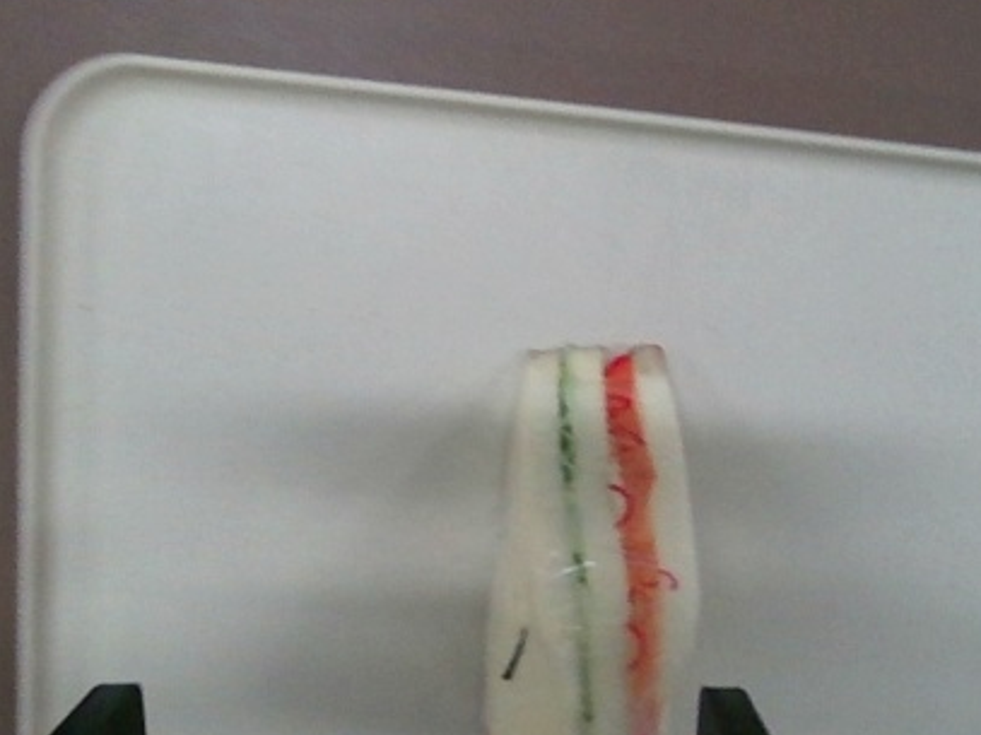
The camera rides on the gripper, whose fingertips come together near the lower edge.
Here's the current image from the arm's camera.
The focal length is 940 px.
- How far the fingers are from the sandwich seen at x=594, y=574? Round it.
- 13 cm
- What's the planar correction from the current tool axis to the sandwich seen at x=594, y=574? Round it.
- 4 cm to the right, 2 cm down
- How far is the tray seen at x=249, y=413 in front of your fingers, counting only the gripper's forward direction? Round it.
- 16 cm
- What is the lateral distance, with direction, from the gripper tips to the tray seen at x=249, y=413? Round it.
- 7 cm to the left
